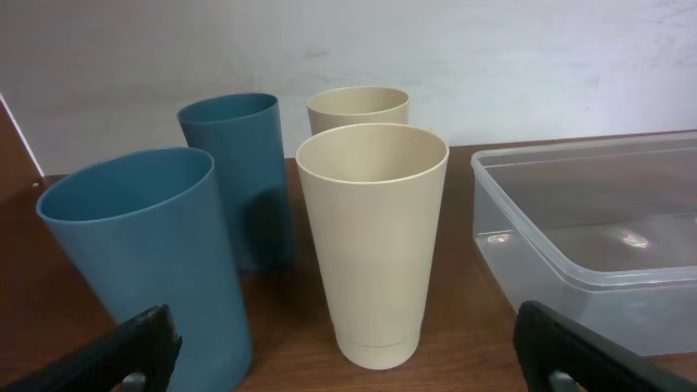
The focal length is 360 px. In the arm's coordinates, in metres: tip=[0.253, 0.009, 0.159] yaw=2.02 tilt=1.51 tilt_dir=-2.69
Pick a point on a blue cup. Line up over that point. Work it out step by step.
Blue cup: at (231, 123)
Going straight down, the gripper lands: below the picture
Offset right in the picture ≈ -0.094 m
Offset up in the picture ≈ 0.208 m
Picture right, in the arm's axes = (cos(yaw), sin(yaw)) = (cos(2.02), sin(2.02)) = (-0.434, 0.901)
Picture up, in the arm's axes = (-sin(yaw), cos(yaw)) = (-0.901, -0.434)
Move = offset right × picture right + offset up × picture up = -0.094 × (-0.434, 0.901) + 0.208 × (-0.901, -0.434) = (-0.147, -0.175) m
Target = tip + move = (0.253, 0.009) + (-0.147, -0.175) = (0.106, -0.166) m
Distance to move = √((-0.147)² + (-0.175)²) = 0.229 m
Lined up before moving (within 0.02 m)? 0.229 ≥ 0.02, so no
